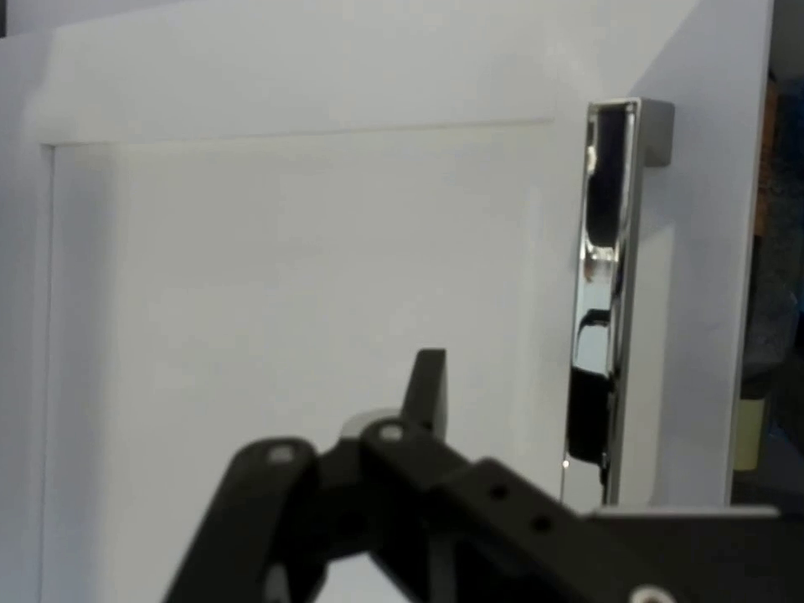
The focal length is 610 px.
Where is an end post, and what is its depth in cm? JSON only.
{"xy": [659, 135], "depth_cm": 16.3}
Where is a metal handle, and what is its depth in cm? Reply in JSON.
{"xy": [599, 292], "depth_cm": 14.9}
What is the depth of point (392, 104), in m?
0.22
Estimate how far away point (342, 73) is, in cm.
22.5
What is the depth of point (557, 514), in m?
0.09
